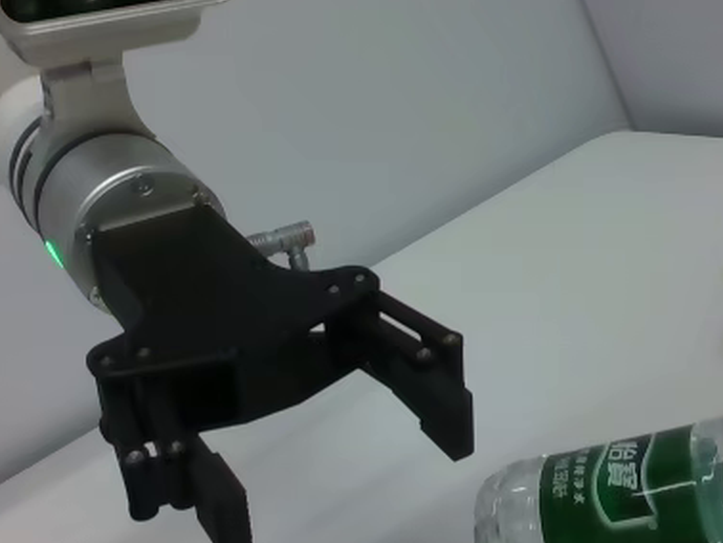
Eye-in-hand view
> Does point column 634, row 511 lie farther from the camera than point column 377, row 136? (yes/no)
no
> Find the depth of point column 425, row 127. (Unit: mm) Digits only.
921
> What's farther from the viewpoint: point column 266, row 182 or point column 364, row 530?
point column 266, row 182
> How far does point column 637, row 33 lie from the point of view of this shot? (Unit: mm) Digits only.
877
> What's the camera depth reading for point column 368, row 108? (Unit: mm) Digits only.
903
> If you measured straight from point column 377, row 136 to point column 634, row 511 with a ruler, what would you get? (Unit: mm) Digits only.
570
